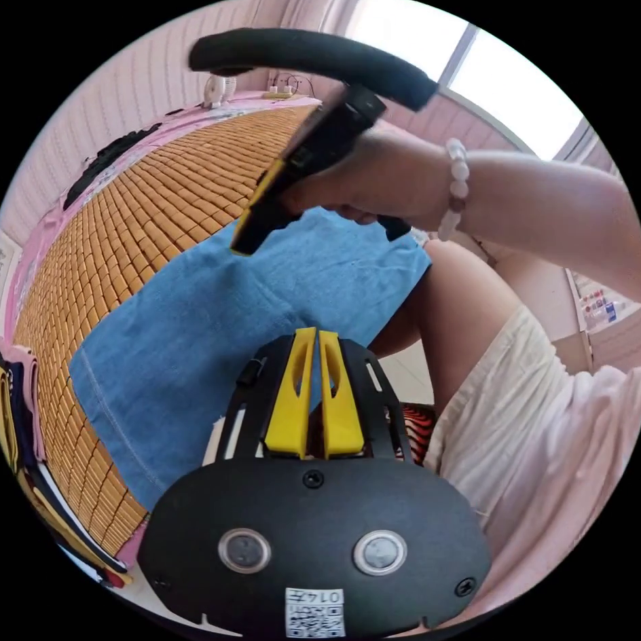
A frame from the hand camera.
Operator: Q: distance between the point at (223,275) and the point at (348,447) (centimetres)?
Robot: Roughly 25.8 cm in a straight line.
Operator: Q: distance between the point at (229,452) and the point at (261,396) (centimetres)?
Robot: Roughly 2.7 cm in a straight line.
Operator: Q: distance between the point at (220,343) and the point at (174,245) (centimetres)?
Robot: Roughly 21.7 cm in a straight line.
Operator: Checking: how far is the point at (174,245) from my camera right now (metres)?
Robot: It's about 0.264 m away.
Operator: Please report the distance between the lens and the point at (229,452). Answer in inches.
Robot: The depth is 2.1 in.
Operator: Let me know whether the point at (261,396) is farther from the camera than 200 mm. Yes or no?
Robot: no
